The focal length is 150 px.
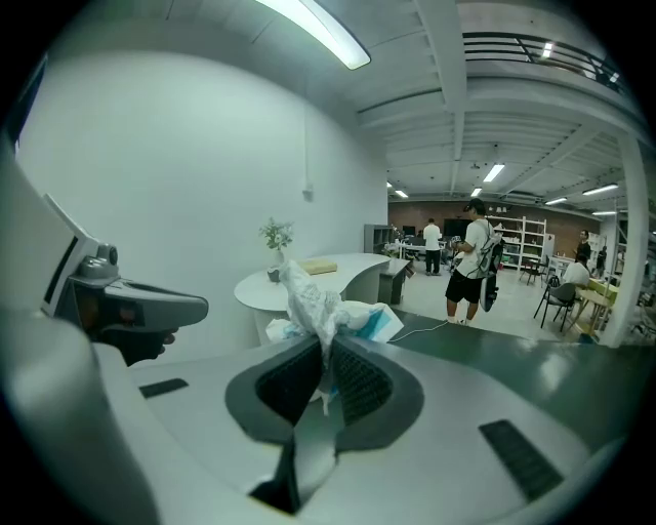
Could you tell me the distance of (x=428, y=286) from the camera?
2.921 m

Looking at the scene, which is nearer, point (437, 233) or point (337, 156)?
point (337, 156)

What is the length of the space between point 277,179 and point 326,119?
919 mm

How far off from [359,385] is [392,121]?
2422mm

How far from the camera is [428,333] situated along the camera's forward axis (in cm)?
126.7

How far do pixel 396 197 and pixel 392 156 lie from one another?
2178mm

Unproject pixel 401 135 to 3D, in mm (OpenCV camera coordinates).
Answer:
(1266, -2120, 2072)

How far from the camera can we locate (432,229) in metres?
3.446

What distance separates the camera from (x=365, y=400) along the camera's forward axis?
67 millimetres

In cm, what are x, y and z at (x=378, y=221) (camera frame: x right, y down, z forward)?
(79.5, -58.5, 227.8)

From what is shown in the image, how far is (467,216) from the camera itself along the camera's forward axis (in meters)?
4.076

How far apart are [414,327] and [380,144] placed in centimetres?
273.9

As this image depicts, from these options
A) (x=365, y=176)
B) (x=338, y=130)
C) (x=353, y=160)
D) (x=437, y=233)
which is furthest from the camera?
(x=437, y=233)

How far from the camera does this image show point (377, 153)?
2079mm

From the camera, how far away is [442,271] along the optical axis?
12.535ft

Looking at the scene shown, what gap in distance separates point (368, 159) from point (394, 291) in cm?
200.6

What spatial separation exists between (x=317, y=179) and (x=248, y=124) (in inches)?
26.32

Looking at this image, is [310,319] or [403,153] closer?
[310,319]

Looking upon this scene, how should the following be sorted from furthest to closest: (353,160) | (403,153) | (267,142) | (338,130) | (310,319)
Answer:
(403,153)
(353,160)
(338,130)
(267,142)
(310,319)

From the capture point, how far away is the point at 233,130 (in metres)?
0.651

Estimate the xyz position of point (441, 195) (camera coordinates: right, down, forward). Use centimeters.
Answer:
(393.1, -222.7, 439.4)

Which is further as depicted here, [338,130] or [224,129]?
[338,130]

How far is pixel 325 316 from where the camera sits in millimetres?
104

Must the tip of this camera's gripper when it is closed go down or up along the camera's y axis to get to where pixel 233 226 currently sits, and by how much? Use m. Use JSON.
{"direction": "up", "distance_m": 0.241}

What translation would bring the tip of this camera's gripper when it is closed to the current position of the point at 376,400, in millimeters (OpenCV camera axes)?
(31, 16, -48)

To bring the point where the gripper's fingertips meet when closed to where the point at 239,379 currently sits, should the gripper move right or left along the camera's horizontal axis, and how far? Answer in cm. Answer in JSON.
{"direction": "left", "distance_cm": 3.0}

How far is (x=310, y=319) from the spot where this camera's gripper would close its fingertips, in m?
0.013
